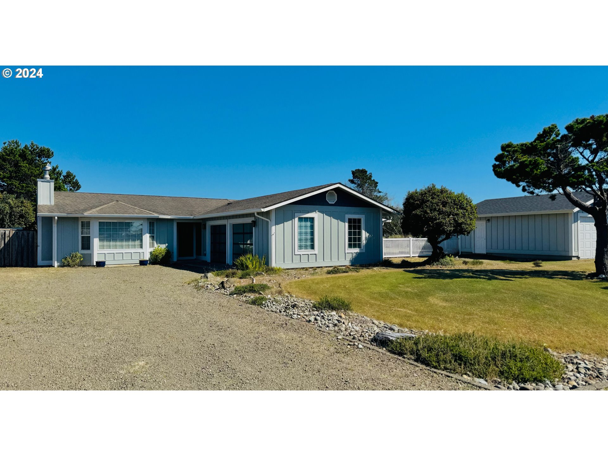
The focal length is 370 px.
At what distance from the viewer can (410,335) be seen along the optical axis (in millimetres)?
5953

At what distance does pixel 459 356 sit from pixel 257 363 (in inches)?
108

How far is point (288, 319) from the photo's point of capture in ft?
24.7

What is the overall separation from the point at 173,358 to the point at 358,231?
12.8 metres

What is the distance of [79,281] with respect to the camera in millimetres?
12750

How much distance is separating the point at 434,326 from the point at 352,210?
1011cm

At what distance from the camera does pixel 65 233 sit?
57.3 ft

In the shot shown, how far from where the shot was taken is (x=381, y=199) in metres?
41.4

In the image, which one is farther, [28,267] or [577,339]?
[28,267]

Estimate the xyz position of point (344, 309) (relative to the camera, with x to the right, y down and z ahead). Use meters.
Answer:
(0.90, 1.80, 8.26)

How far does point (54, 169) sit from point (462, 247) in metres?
38.6

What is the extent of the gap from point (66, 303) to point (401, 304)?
810 centimetres

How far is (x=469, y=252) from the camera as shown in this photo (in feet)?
80.7

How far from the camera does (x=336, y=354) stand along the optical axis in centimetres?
536

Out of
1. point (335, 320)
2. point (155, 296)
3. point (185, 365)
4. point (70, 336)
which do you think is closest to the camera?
point (185, 365)

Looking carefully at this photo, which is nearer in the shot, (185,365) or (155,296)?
(185,365)

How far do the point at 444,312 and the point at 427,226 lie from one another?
877cm

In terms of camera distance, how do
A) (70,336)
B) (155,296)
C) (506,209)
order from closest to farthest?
(70,336)
(155,296)
(506,209)

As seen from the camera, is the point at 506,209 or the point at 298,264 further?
the point at 506,209

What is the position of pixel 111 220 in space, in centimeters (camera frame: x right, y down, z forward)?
(-914, -35, 1770)

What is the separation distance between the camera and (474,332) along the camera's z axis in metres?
6.34

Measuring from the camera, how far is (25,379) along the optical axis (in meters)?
4.40

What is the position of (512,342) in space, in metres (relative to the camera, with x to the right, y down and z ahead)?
(3.29, 1.80, 5.89)
